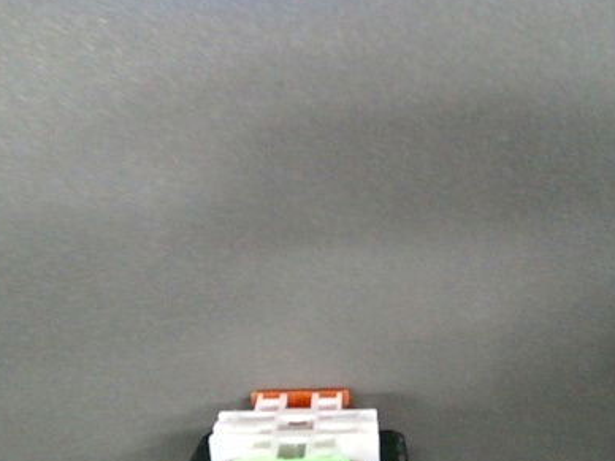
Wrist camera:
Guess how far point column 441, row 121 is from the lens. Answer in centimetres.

13.4 cm

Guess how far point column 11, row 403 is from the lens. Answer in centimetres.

15.6 cm

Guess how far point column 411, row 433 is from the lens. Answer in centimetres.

15.4 cm

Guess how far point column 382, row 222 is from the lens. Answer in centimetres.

14.0 cm

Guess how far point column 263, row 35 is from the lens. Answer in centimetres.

13.2 cm

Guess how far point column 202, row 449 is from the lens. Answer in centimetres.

14.9 cm

